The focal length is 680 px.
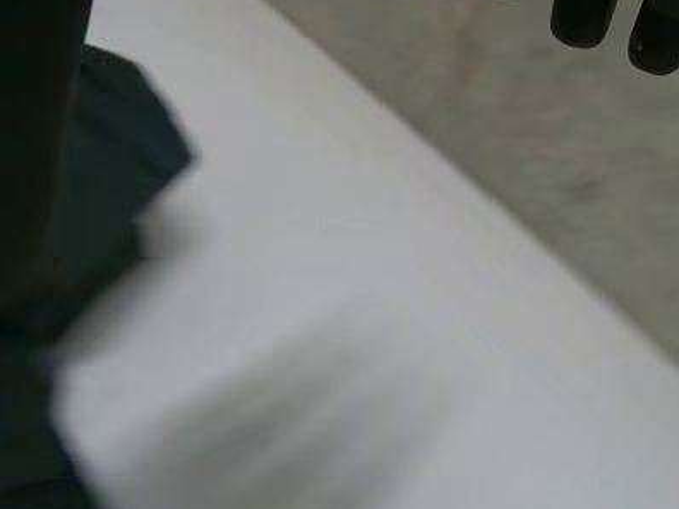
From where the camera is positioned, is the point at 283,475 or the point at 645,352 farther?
the point at 645,352

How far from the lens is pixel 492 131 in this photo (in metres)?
0.69

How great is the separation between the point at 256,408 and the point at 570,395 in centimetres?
28.1

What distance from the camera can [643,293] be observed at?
2.124ft

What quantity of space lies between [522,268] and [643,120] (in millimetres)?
177

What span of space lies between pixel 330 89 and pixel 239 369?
1.189 ft

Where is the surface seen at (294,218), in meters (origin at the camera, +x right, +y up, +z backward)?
(-0.037, 0.030, -0.560)

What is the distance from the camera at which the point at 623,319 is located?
0.66m

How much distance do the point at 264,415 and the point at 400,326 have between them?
14.1cm

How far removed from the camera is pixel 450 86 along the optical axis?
2.292 feet

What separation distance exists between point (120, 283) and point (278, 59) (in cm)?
35.1

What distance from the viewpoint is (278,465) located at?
0.43 meters

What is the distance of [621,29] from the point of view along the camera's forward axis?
59.4cm

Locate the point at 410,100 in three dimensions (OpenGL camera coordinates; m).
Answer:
(0.078, 0.168, -0.726)

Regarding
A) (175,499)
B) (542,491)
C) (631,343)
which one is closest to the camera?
(175,499)

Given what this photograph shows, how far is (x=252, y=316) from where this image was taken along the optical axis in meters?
0.48

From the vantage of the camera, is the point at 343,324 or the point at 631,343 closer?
the point at 343,324

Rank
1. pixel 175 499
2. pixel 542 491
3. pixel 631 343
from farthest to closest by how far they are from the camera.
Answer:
pixel 631 343, pixel 542 491, pixel 175 499

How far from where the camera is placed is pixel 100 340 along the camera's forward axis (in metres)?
0.43

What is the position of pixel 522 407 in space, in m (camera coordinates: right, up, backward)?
(0.147, -0.122, -0.540)

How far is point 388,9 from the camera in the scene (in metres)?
0.71

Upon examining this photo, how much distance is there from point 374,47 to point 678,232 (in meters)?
0.37

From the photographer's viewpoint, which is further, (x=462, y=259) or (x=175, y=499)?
(x=462, y=259)
